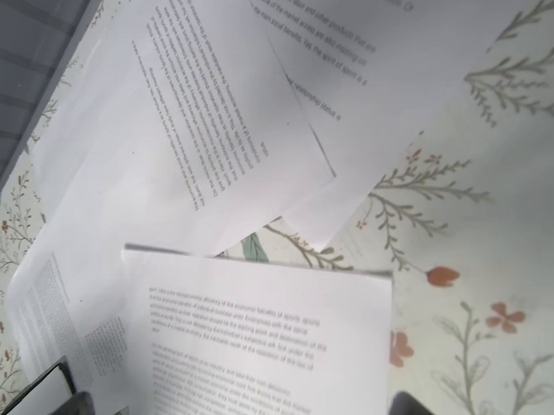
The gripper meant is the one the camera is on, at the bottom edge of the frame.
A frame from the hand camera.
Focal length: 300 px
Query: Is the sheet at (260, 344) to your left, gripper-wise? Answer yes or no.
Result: no
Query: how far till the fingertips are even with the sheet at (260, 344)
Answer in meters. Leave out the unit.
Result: 0.081
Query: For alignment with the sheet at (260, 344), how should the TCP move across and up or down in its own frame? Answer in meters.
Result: 0.012 to the right and 0.055 down
